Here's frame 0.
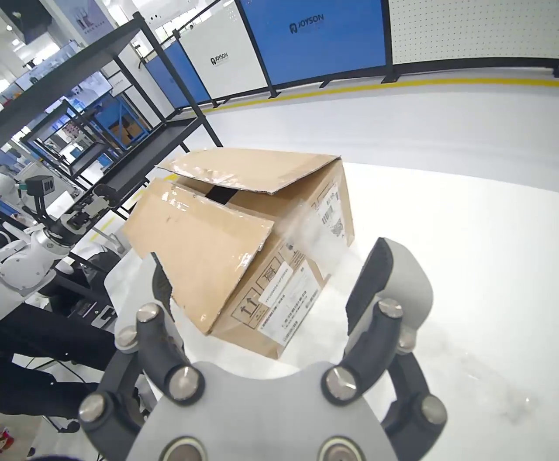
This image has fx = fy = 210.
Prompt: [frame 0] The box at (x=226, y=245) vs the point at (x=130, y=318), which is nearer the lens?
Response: point at (x=130, y=318)

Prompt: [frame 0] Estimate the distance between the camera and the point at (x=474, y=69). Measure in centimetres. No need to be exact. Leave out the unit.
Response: 148

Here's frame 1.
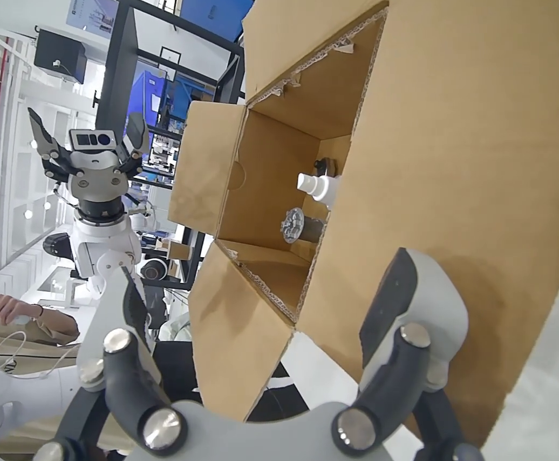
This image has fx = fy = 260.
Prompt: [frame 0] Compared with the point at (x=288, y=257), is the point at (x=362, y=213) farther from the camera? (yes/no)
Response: yes

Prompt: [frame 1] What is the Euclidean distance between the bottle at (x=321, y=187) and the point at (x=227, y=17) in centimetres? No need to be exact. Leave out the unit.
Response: 362

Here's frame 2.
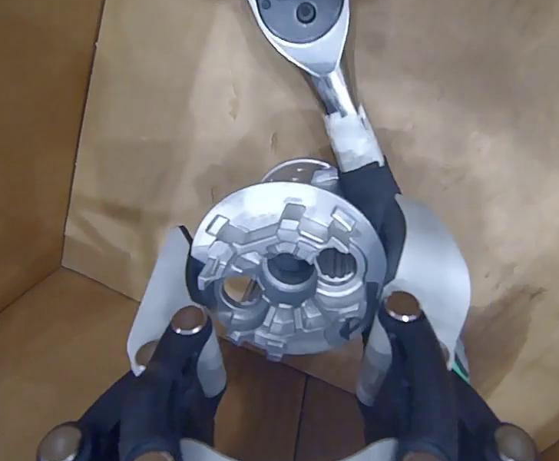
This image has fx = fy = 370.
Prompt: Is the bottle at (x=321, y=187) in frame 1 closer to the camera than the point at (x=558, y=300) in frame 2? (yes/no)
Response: no

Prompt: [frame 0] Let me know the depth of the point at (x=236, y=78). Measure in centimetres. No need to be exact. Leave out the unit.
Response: 285

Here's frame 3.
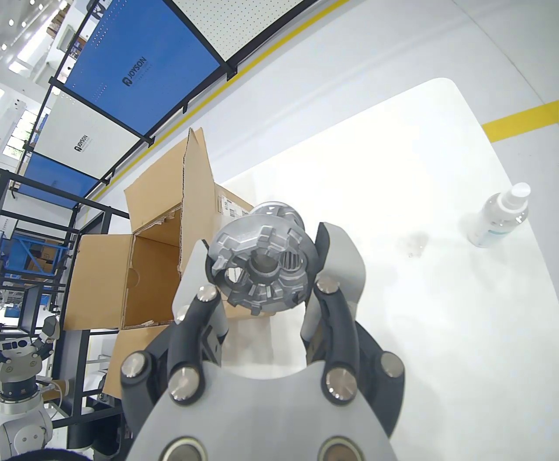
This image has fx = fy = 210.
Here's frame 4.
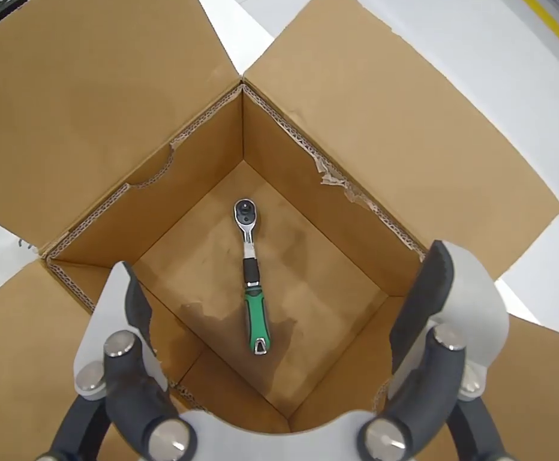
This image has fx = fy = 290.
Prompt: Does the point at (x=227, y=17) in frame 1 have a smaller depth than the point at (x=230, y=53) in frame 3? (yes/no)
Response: no

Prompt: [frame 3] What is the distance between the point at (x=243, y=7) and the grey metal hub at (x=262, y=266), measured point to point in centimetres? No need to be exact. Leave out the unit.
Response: 243

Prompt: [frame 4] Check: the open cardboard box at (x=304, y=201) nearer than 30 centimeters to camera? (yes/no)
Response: no

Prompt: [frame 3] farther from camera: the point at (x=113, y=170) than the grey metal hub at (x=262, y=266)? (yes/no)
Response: yes

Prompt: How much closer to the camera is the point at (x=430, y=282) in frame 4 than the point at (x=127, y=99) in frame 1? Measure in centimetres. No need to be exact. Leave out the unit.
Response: 80

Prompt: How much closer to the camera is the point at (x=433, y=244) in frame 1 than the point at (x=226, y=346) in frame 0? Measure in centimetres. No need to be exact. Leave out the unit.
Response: 22

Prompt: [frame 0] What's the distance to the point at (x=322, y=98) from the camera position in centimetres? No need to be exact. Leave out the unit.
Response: 222

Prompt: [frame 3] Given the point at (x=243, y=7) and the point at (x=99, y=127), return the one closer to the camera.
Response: point at (x=243, y=7)

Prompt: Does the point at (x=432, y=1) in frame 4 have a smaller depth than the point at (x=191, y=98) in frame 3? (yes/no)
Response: yes

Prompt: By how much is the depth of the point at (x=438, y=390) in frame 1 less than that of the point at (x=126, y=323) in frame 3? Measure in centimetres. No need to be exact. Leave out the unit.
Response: 38

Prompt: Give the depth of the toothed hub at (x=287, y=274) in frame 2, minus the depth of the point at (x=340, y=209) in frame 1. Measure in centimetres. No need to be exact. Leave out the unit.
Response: -6

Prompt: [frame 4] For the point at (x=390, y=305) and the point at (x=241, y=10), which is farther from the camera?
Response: point at (x=241, y=10)

